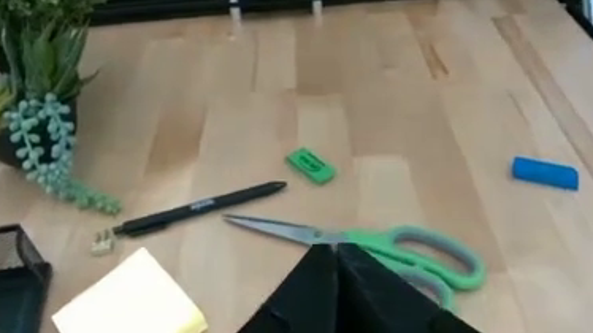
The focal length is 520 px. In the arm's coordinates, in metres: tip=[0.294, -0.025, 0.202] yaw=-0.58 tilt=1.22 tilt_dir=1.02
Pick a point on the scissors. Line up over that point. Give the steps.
Scissors: at (420, 268)
Spot straight below the gripper: below the image
Error right in the image: about 0.072 m
Error up in the image: about 0.158 m
Image right, in the arm's axes = (cos(yaw), sin(yaw)) = (cos(-0.58), sin(-0.58)) = (0.836, -0.548)
Image up, in the arm's axes = (-sin(yaw), cos(yaw)) = (0.548, 0.836)
Move = error right * image right + error up * image up = 0.072 * (0.836, -0.548) + 0.158 * (0.548, 0.836) = (0.147, 0.093) m
Goal = tip + move = (0.294, -0.025) + (0.147, 0.093) = (0.441, 0.068) m
Length of the move = sqrt(0.147^2 + 0.093^2) = 0.174 m
Lined up to begin with (within 0.02 m)? 0.174 >= 0.02, so no
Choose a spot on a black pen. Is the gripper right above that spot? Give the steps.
Black pen: at (138, 227)
Spot straight below the gripper: below the image
Error right in the image: about -0.138 m
Error up in the image: about 0.216 m
Image right, in the arm's axes = (cos(yaw), sin(yaw)) = (cos(-0.58), sin(-0.58)) = (0.836, -0.548)
Image up, in the arm's axes = (-sin(yaw), cos(yaw)) = (0.548, 0.836)
Move = error right * image right + error up * image up = -0.138 * (0.836, -0.548) + 0.216 * (0.548, 0.836) = (0.003, 0.256) m
Goal = tip + move = (0.294, -0.025) + (0.003, 0.256) = (0.297, 0.231) m
Length of the move = sqrt(0.003^2 + 0.256^2) = 0.256 m
Lined up (within 0.02 m)? 0.256 >= 0.02, so no
